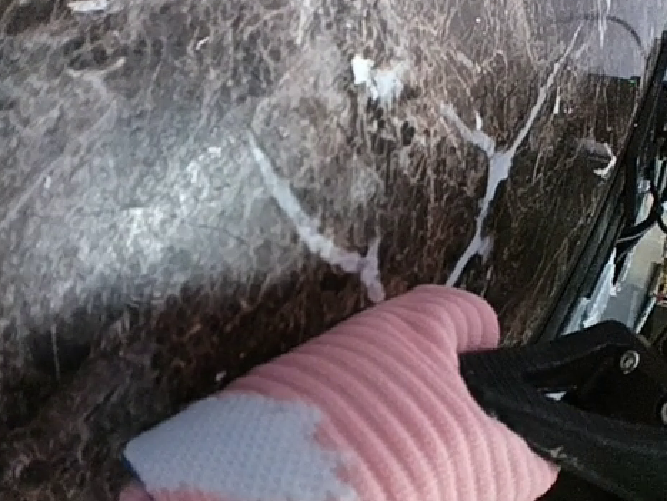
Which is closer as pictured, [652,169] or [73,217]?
[73,217]

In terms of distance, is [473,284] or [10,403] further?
[473,284]

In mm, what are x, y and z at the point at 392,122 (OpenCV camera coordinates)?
(14, -30, 110)

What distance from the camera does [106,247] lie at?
6.9cm

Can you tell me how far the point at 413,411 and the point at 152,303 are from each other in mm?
47

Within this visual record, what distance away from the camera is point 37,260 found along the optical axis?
0.201 ft

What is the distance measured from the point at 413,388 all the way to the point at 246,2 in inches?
2.82

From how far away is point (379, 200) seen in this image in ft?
0.37

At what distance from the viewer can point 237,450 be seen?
0.220ft

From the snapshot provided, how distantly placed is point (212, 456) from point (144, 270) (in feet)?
0.10

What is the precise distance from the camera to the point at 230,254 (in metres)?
0.09

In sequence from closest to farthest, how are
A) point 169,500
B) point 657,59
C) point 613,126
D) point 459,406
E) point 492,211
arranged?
point 169,500
point 459,406
point 492,211
point 613,126
point 657,59

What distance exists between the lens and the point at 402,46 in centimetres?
10.6

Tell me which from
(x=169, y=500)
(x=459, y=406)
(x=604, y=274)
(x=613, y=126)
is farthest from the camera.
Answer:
(x=604, y=274)

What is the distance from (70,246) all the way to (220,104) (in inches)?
1.30

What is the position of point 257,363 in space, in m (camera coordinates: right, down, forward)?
(-0.016, 0.023, 0.099)

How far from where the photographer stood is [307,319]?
0.11 metres

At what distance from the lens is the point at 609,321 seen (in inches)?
5.31

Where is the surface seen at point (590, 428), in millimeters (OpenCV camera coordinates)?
(55, 36, 89)

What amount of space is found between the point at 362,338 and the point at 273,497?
34 mm

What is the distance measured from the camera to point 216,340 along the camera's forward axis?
90mm
